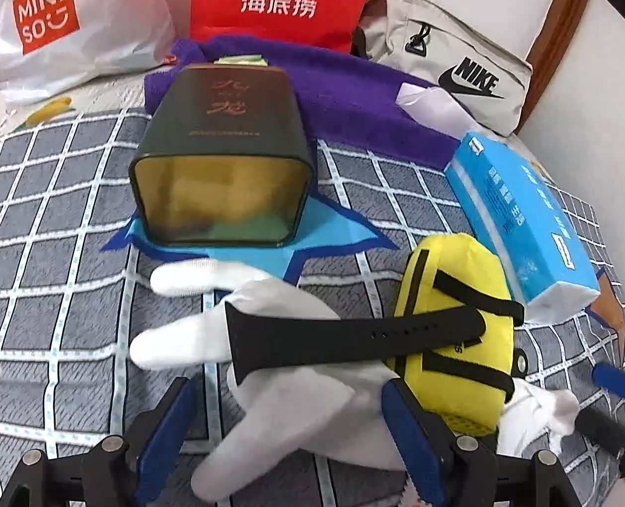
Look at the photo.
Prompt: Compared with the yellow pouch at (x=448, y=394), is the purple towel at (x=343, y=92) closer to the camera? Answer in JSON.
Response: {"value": false}

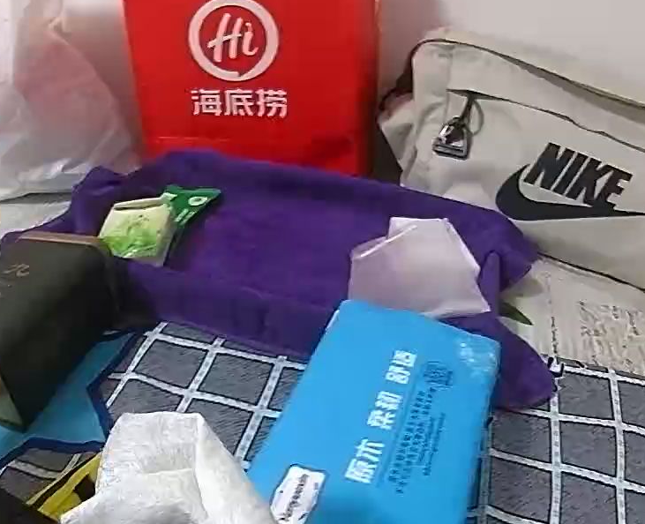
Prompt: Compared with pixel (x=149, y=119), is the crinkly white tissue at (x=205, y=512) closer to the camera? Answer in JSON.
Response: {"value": true}

